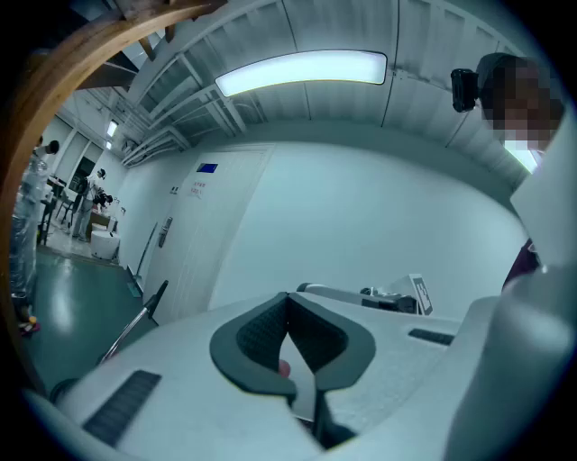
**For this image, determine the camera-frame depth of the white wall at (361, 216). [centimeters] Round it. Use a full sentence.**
The white wall at (361, 216) is at a depth of 85cm.

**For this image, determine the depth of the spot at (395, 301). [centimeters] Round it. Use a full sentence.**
The spot at (395, 301) is at a depth of 12cm.

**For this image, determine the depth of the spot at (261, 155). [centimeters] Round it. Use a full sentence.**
The spot at (261, 155) is at a depth of 120cm.

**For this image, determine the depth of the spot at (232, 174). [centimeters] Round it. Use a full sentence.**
The spot at (232, 174) is at a depth of 120cm.

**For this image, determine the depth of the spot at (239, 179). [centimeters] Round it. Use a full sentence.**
The spot at (239, 179) is at a depth of 116cm.

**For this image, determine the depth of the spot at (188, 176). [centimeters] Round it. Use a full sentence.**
The spot at (188, 176) is at a depth of 134cm.

